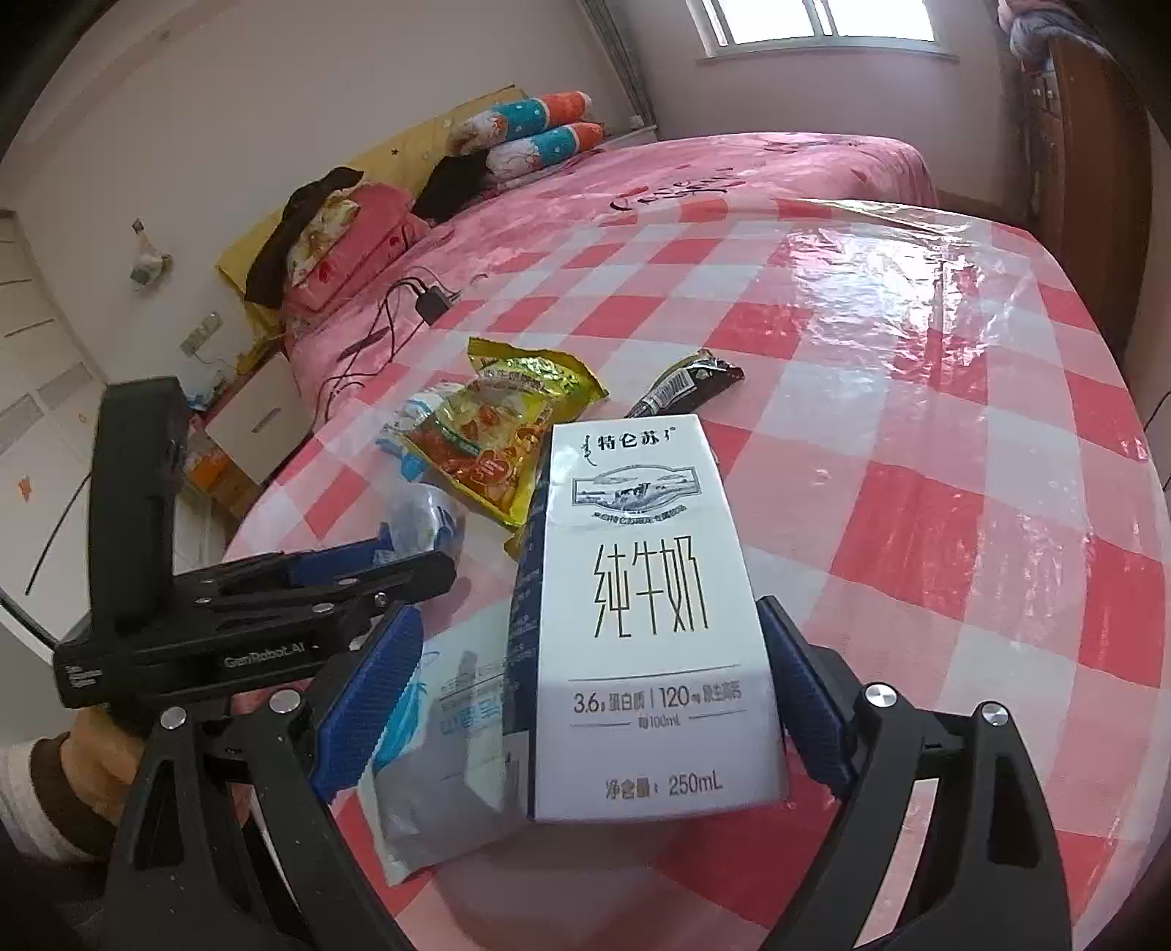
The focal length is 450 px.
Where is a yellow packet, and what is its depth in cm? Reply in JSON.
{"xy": [481, 437], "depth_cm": 22.4}
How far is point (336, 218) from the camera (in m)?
1.29
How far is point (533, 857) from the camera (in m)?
0.11
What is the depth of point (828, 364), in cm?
20.7
